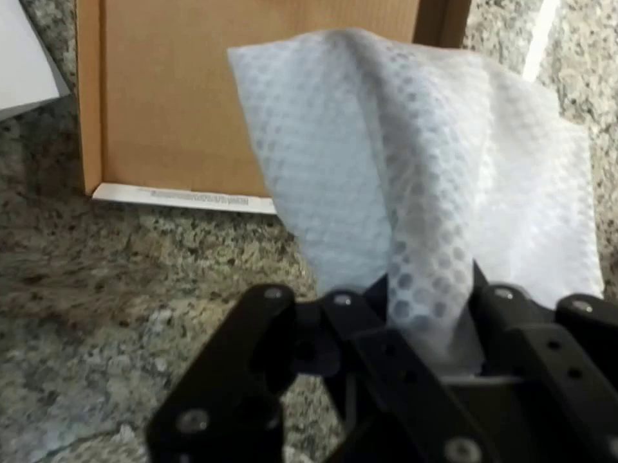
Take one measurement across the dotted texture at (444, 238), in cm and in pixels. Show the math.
Real span ~ 10.6 cm
Endpoints: (393, 41), (477, 364)
Span in the image = sqrt((477 - 393)**2 + (364 - 41)**2) = 334 px
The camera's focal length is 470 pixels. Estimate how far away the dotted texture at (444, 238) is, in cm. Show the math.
Depth = focal length * real span / span in the image = 470 * 10.6 / 334 = 14.9 cm
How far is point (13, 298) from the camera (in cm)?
36.5
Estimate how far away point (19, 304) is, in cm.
36.4
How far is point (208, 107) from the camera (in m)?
0.452
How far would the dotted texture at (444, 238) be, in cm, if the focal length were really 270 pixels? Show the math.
Depth = focal length * real span / span in the image = 270 * 10.6 / 334 = 8.6 cm
